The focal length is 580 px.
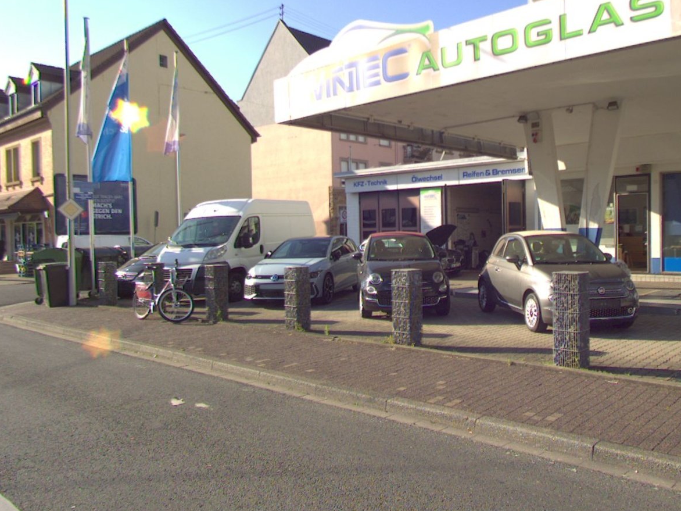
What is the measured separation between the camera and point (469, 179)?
20587mm

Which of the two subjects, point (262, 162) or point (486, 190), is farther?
point (262, 162)

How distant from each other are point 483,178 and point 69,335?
46.0 feet

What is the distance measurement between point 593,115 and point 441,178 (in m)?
9.23

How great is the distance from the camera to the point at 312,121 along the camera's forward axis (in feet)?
38.6

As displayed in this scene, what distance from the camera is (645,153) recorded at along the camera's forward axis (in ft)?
49.2

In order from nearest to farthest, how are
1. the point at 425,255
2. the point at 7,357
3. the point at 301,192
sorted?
the point at 7,357, the point at 425,255, the point at 301,192

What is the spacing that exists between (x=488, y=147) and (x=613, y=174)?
579cm

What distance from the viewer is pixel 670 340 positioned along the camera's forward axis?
7.31 m

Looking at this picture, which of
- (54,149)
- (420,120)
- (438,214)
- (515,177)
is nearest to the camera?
(420,120)

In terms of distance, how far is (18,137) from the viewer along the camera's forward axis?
31959 millimetres

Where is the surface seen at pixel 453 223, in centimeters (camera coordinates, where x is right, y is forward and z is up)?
(453, 2277, 124)

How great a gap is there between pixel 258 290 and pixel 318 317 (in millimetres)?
1775

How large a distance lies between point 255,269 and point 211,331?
269 centimetres

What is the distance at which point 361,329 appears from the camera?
9.39 m

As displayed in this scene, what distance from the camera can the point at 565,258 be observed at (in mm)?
9928

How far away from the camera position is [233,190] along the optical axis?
3584cm

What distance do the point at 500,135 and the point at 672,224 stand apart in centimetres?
552

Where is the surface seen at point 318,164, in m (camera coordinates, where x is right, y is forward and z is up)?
(-1.45, 42.03, 6.33)

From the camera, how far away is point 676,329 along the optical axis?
8085 millimetres

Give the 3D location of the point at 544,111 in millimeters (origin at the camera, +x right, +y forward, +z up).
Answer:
(4319, 11775, 2958)

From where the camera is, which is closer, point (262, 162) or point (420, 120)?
point (420, 120)

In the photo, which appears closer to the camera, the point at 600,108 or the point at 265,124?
the point at 600,108
